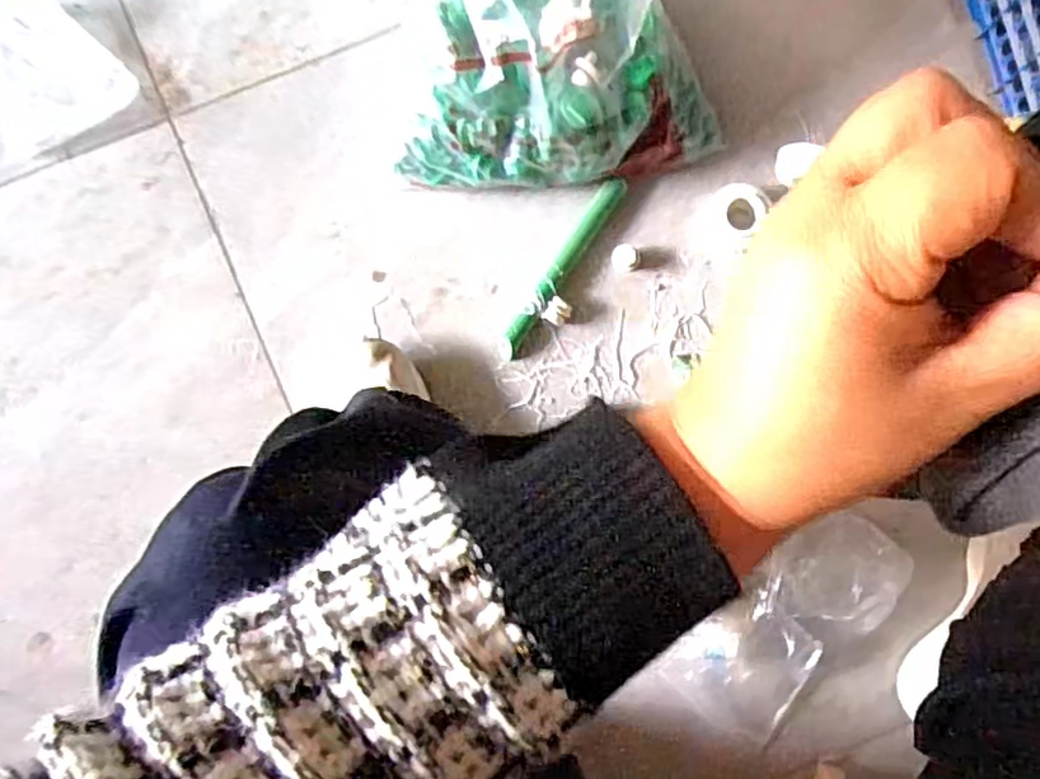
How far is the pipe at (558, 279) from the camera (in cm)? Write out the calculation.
Endpoints: (623, 179), (506, 354)
Real size ≈ 19.5 cm
Size in pixels = √((623 − 506)² + (354 − 179)²) = 211 px
Focal length ≈ 760 px
Depth = focal length × real size ÷ size in pixels = 760 × 19.5 ÷ 211 = 70.2 cm
